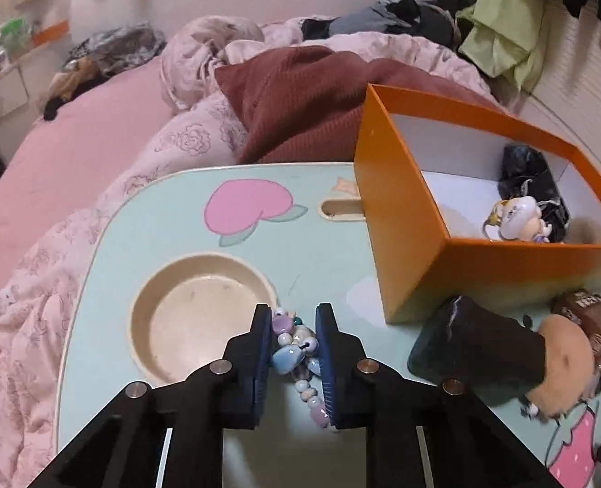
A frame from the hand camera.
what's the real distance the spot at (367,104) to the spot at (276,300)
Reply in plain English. roughly 12.2 centimetres
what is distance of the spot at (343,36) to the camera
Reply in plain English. 42.6 centimetres from the camera.
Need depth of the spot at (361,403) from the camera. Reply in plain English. I'd say 6.6 centimetres.
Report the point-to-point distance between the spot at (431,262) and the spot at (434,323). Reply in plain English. My estimate is 3.1 centimetres.
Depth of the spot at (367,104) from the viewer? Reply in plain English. Looks like 14.7 centimetres.
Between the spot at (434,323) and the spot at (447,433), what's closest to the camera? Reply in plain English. Looks like the spot at (447,433).
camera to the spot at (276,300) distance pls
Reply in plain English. Estimated at 13.3 centimetres.
